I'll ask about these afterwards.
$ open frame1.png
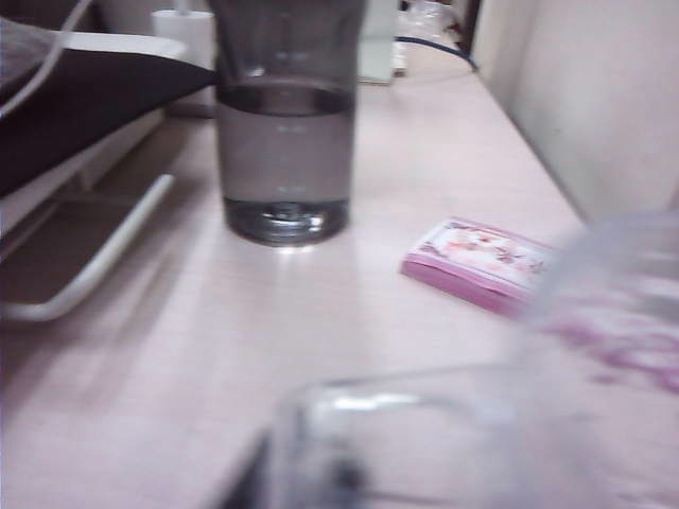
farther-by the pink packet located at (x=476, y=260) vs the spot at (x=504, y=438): 0.075 meters
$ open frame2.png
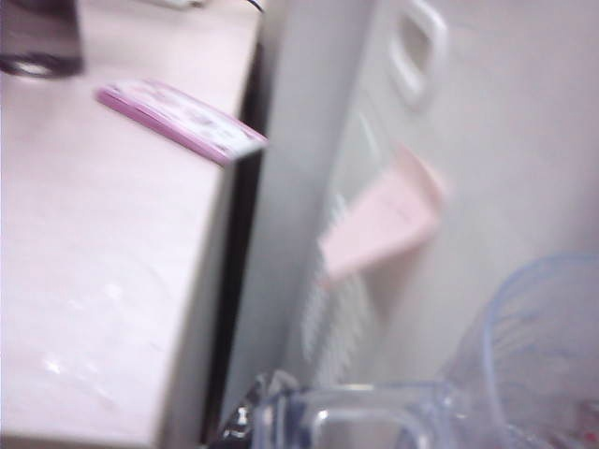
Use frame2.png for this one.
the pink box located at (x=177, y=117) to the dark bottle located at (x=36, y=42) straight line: 0.130 meters
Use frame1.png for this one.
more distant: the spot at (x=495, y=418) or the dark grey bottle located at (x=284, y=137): the dark grey bottle located at (x=284, y=137)
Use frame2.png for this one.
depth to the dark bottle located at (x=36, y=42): 0.339 meters
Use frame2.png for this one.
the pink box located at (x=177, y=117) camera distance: 0.333 meters
